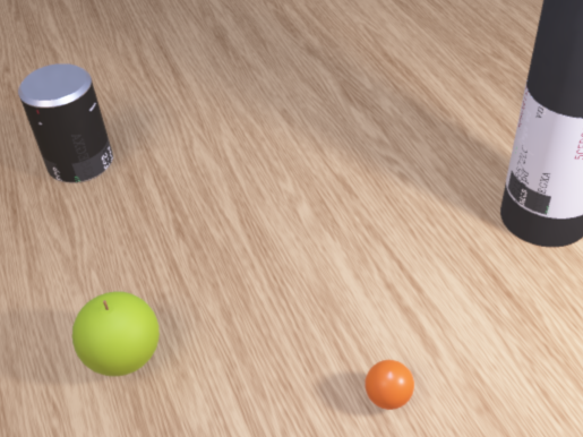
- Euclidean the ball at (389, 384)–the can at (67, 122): 17 inches
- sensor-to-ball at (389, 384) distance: 23 inches
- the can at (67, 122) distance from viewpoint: 30 inches
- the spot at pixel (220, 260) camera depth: 29 inches
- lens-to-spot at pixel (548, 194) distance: 27 inches
